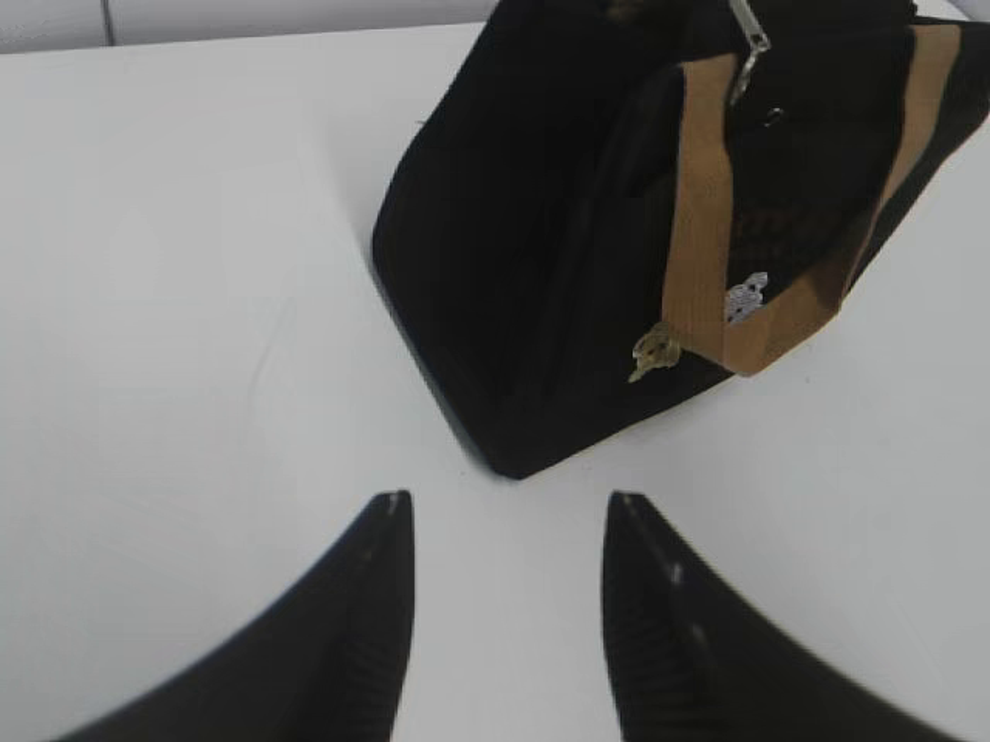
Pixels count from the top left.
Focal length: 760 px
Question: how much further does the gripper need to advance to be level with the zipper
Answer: About 17.6 cm

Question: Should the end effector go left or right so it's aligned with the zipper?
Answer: Right

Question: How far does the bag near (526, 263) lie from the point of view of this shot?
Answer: About 33.6 cm

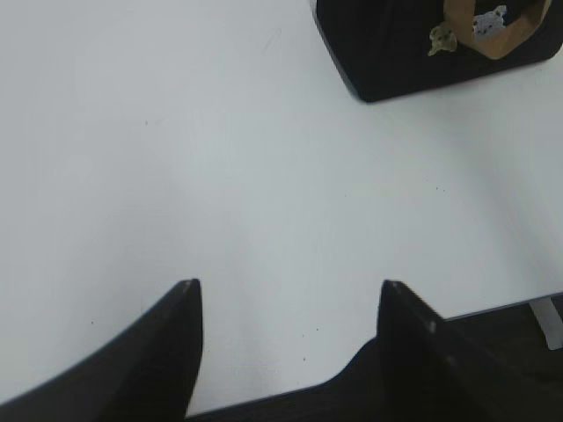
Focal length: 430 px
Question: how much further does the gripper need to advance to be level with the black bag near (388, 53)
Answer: About 34.3 cm

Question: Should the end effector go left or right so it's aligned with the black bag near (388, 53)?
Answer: Right

